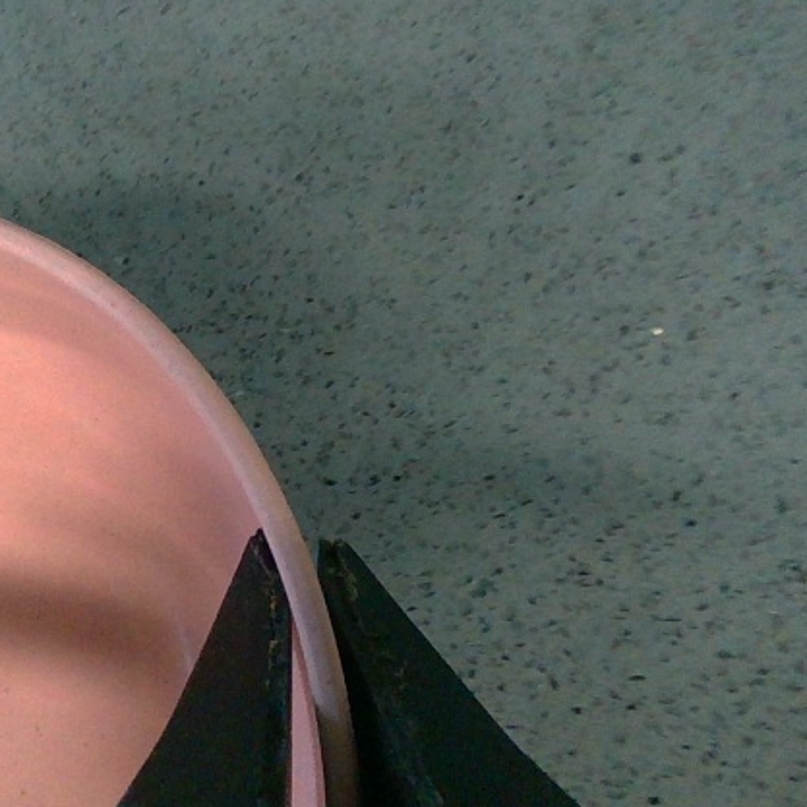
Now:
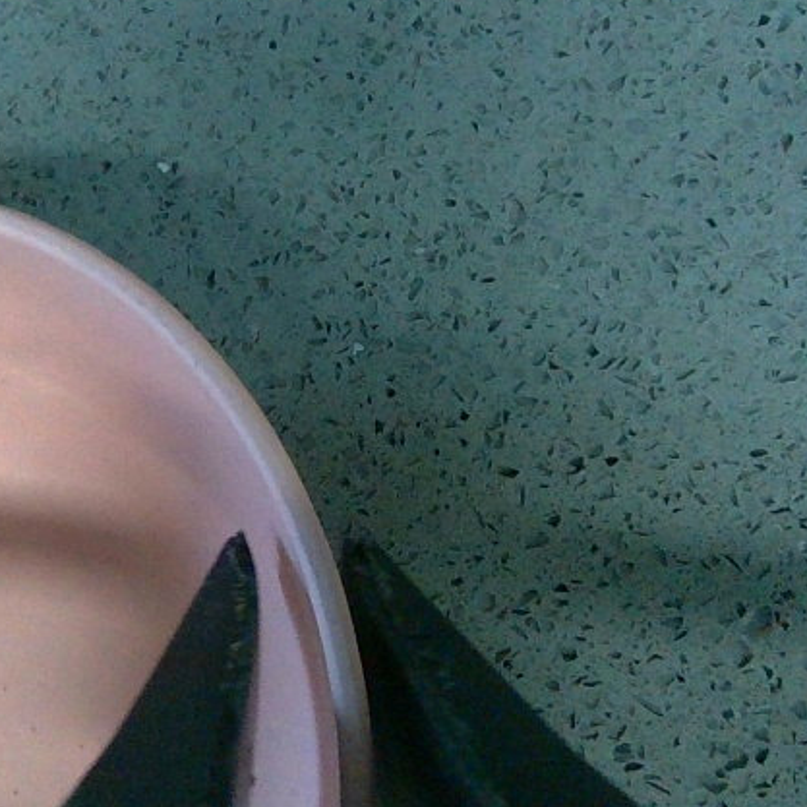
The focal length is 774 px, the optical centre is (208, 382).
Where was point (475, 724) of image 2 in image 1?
on the gripper
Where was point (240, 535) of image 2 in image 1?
on the gripper
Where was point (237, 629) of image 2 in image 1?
on the gripper
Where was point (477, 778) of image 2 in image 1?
on the gripper
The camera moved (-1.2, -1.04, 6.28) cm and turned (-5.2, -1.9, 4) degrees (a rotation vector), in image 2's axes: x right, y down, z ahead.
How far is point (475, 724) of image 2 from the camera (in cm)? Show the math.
In image 1: it moves with the camera, so can't triangulate
Depth by eye ≈ 6.6 cm
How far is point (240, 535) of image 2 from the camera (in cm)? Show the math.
In image 1: it moves with the camera, so can't triangulate
Depth by eye ≈ 9.7 cm
